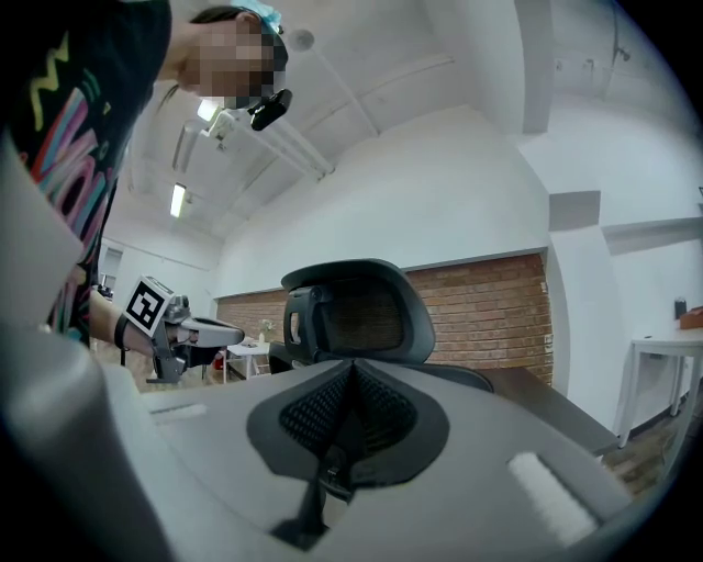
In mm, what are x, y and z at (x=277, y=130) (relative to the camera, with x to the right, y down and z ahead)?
(-709, -1371, 1155)

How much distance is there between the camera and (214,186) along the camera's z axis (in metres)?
2.03

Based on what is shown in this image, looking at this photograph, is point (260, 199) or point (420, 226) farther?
point (260, 199)

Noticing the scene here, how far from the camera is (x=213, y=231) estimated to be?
10.582 ft

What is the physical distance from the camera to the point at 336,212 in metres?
1.47

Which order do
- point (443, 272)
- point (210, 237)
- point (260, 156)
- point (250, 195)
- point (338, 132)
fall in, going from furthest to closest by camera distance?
point (210, 237)
point (250, 195)
point (260, 156)
point (338, 132)
point (443, 272)

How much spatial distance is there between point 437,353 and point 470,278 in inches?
19.58

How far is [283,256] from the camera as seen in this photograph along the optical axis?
1.79 m

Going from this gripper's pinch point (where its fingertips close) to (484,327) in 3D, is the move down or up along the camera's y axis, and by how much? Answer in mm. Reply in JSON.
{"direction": "down", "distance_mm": 227}

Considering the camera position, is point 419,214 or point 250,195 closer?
point 419,214

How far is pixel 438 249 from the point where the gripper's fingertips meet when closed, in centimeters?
100.0

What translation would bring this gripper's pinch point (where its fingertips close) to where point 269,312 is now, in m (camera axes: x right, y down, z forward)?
(-1.042, 0.374, 1.814)

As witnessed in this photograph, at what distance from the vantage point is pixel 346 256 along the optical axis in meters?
1.30

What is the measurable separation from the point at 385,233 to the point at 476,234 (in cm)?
59.4

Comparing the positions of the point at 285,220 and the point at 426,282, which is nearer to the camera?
the point at 426,282

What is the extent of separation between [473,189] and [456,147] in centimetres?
44.3

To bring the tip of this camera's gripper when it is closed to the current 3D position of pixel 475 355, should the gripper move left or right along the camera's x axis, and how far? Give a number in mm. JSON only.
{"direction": "right", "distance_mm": 689}

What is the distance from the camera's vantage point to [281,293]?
1.86m

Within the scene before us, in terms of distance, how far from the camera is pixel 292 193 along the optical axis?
6.689 feet

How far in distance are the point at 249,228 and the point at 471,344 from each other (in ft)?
11.08

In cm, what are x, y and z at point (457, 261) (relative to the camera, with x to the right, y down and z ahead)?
(59.5, -9.4, 86.6)

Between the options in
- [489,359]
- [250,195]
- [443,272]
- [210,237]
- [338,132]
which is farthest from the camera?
[210,237]

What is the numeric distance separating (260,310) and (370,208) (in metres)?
1.87

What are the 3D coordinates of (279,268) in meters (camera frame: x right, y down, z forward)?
(-0.844, -0.110, 1.792)

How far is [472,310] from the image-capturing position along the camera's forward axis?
0.84m

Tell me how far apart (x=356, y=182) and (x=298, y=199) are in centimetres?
87.7

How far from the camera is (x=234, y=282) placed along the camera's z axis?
251.3 cm
